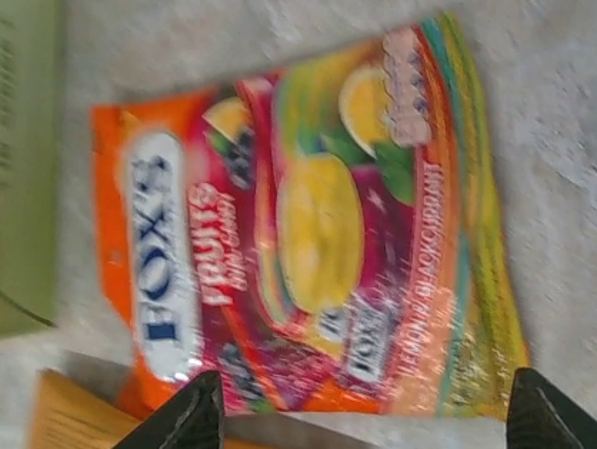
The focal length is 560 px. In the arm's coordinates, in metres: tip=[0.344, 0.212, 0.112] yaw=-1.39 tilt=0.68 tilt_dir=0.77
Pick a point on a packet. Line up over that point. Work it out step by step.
Packet: pixel (300, 223)
Spot straight below the gripper: (483, 329)
Error right in the image ≈ -0.058 m
Error up in the image ≈ 0.034 m
Image right, in the arm's axes = (cos(yaw), sin(yaw)) = (cos(-1.39), sin(-1.39)) = (0.180, -0.984)
Image up, in the arm's axes = (-sin(yaw), cos(yaw)) = (0.984, 0.180)
Move = error right * image right + error up * image up = -0.058 * (0.180, -0.984) + 0.034 * (0.984, 0.180) = (0.023, 0.063) m
Goal = tip + move = (0.344, 0.212) + (0.023, 0.063) = (0.367, 0.275) m
Length of the move = sqrt(0.023^2 + 0.063^2) = 0.067 m
Lined up before the move (within 0.02 m)? 0.067 >= 0.02, so no
